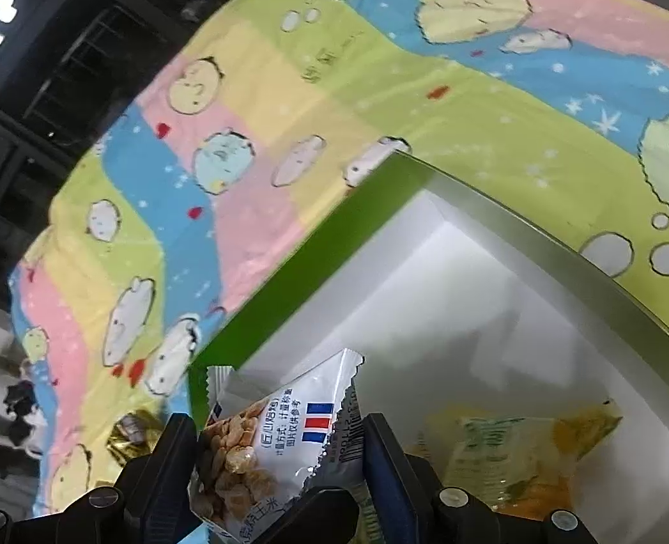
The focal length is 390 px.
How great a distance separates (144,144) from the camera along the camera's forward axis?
0.57 m

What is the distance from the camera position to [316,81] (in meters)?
0.51

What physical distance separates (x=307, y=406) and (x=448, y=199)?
0.15 m

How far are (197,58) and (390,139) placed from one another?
0.39 metres

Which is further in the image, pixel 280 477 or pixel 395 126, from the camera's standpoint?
pixel 395 126

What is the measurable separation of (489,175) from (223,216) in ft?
1.18

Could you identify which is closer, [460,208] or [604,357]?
[604,357]

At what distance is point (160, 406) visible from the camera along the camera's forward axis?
373 mm

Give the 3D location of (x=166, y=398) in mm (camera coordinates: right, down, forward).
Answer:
(-175, 131, 372)

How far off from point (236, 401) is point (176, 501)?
49mm

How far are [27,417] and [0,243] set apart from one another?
0.78 metres

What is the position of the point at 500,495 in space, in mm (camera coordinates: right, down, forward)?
(62, 76, 115)

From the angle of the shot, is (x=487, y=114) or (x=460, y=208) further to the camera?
(x=487, y=114)

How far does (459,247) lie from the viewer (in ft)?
0.80

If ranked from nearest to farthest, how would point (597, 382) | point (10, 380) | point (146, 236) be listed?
point (597, 382), point (146, 236), point (10, 380)

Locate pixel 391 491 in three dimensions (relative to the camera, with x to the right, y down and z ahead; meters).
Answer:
(0.014, 0.049, 0.079)

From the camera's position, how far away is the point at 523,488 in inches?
4.38

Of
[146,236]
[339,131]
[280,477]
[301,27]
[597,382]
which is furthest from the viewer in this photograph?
[146,236]

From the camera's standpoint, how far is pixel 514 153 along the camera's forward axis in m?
0.26

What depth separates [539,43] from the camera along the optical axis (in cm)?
31.7

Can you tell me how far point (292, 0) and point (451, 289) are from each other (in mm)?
490

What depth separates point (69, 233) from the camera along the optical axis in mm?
601

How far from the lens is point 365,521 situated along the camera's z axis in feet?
0.53
